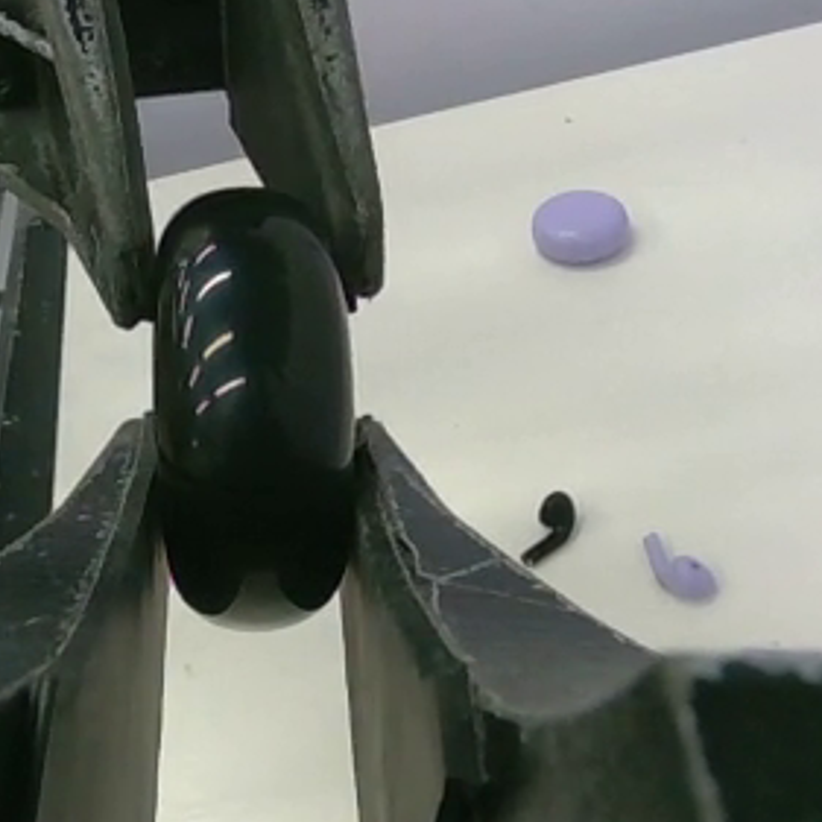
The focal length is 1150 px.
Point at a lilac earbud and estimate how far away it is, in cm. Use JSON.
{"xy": [680, 563], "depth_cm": 42.3}
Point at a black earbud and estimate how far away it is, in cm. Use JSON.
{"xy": [551, 530], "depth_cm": 44.9}
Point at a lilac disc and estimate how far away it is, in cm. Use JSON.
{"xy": [577, 223], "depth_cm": 58.3}
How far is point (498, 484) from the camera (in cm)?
47.9
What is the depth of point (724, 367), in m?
0.506
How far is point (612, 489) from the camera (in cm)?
46.3
